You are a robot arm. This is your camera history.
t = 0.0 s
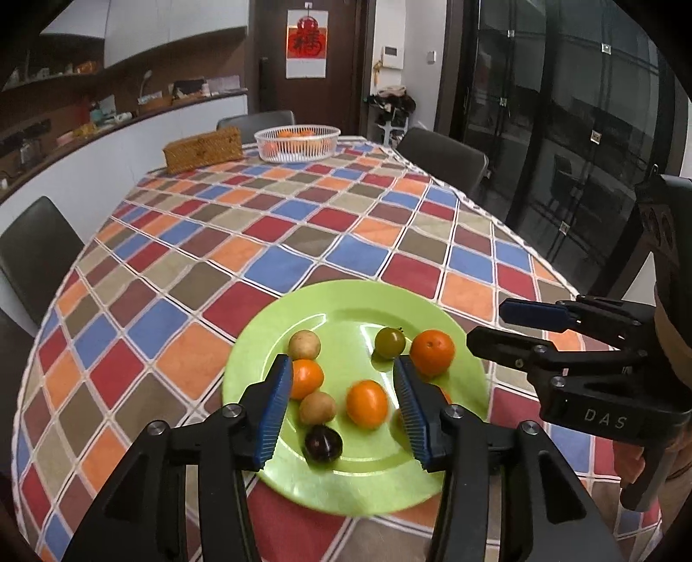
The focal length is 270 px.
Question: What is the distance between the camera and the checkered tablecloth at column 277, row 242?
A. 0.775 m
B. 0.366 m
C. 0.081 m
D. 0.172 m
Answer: B.

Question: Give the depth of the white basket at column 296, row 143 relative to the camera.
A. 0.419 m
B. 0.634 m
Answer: B.

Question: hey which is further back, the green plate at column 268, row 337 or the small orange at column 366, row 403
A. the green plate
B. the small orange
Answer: A.

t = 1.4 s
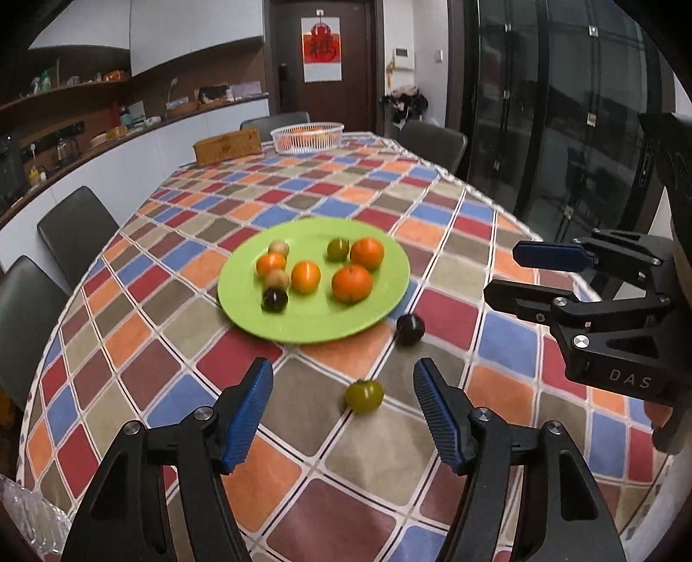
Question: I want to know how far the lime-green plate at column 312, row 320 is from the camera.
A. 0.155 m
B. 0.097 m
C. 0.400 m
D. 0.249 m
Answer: D.

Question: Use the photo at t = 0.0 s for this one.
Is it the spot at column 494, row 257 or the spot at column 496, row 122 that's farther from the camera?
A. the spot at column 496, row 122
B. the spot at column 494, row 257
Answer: A.

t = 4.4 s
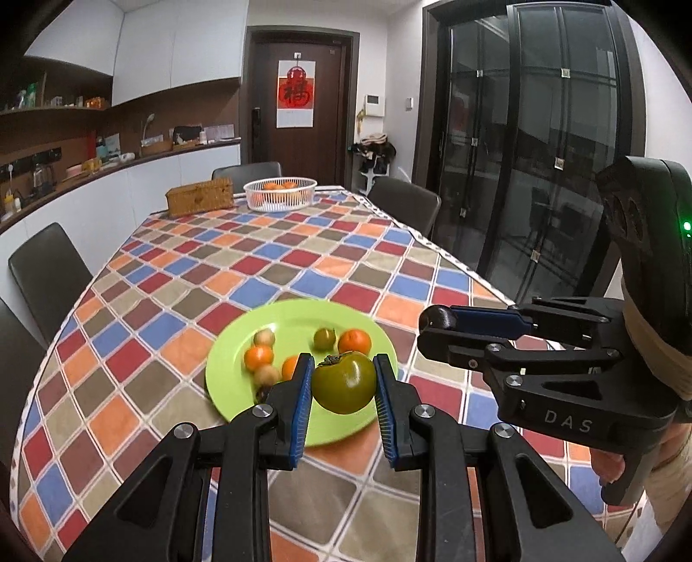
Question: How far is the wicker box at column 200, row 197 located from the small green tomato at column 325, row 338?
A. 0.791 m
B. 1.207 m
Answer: A.

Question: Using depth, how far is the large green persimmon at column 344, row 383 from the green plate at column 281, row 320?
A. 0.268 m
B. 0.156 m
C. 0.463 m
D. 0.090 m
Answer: A.

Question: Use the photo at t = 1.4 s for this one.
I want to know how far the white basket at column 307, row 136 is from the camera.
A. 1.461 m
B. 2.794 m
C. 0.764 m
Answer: C.

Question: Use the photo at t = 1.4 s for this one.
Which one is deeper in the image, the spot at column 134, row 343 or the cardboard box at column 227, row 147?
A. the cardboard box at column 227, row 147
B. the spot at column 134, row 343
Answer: A.

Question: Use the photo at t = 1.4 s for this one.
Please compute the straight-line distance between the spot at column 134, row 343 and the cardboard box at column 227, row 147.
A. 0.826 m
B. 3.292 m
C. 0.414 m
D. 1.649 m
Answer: A.

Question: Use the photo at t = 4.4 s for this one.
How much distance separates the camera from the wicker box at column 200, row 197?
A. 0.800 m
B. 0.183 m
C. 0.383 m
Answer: A.

